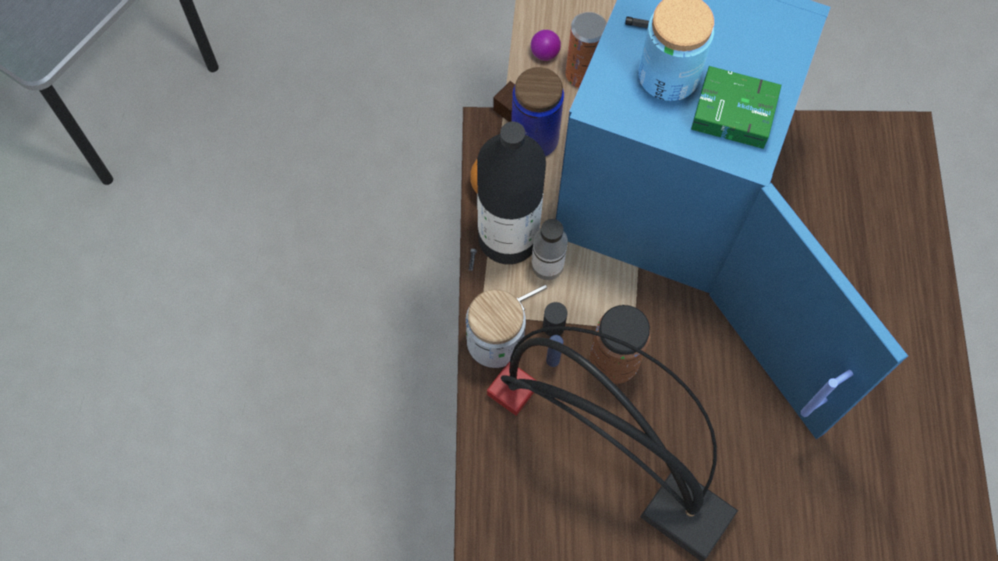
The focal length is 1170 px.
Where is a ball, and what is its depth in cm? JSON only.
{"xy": [545, 44], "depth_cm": 177.3}
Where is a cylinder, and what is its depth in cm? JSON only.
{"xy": [553, 354], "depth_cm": 158.1}
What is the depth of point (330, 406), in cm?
256.3
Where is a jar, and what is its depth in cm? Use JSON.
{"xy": [539, 106], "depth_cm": 161.1}
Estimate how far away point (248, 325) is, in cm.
263.1
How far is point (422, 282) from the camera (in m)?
2.673
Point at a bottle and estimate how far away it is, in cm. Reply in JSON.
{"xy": [510, 194], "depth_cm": 147.2}
